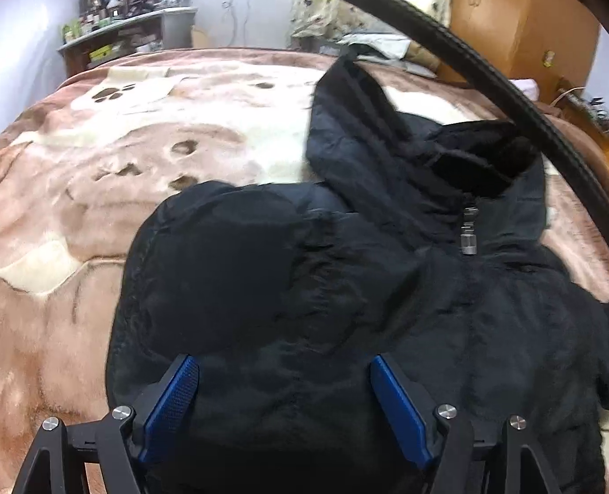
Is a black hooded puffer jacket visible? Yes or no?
Yes
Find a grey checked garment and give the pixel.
Not visible
